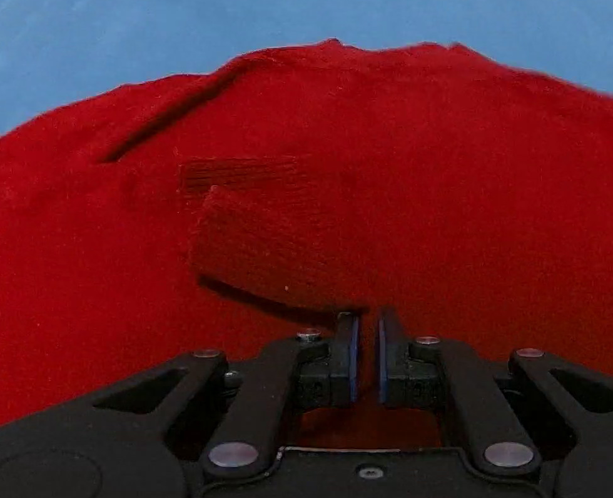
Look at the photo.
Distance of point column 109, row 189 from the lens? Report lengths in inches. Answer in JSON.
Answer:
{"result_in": 7.6}
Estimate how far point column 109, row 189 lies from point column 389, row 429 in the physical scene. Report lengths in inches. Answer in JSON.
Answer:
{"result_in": 5.9}
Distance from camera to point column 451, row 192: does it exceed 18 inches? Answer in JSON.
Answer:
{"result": false}
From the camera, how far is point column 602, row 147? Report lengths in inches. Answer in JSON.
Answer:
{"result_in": 7.8}
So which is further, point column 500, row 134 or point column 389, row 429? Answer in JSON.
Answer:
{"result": "point column 500, row 134"}
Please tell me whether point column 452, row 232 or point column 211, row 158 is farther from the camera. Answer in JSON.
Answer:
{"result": "point column 211, row 158"}
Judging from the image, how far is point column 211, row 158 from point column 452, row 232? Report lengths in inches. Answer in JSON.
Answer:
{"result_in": 4.3}
